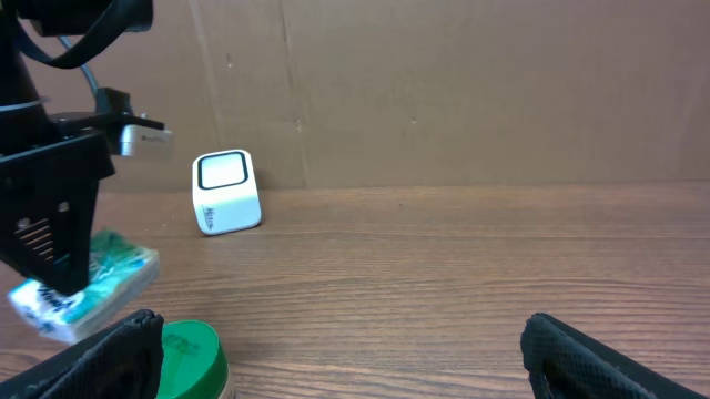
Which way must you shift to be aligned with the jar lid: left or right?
Left.
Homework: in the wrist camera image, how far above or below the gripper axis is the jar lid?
Down: 10.9 cm.
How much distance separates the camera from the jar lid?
21.2 cm.
